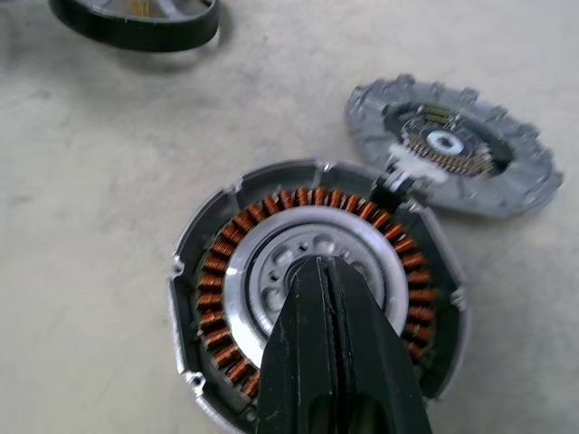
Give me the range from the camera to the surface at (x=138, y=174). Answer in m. That's 0.144 m.
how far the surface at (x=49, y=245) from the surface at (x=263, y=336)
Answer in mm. Close to 87 mm.
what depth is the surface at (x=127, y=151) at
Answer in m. I'd estimate 0.150 m.
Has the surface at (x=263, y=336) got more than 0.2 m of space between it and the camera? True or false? false
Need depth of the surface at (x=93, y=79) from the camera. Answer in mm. Depth: 168 mm.
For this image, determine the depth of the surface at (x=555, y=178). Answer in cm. Close to 13.1 cm.
